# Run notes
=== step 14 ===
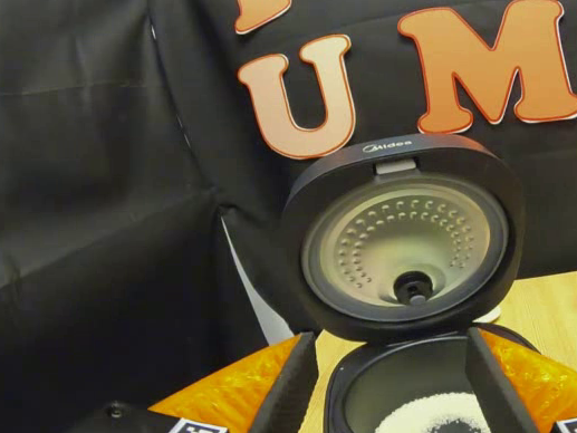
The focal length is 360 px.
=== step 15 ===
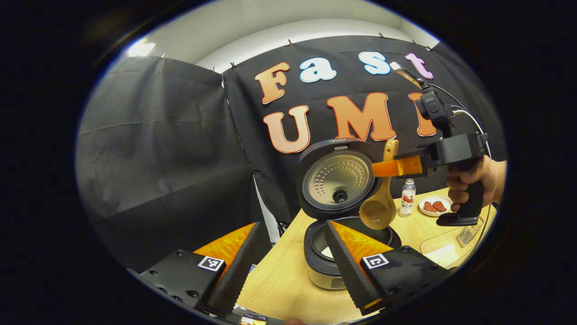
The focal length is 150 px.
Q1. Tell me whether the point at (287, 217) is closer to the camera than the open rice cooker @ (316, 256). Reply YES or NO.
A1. NO.

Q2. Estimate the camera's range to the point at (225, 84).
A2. 0.966 meters.

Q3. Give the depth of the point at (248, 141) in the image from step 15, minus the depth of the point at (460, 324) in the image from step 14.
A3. 0.662 meters.

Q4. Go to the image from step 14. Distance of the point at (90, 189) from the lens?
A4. 0.739 meters.

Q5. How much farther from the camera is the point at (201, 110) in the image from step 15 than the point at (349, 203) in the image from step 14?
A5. 0.442 meters.

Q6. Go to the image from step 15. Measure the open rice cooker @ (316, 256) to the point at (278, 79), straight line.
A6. 1.049 meters.

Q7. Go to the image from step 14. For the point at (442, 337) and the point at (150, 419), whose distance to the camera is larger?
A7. The point at (442, 337).

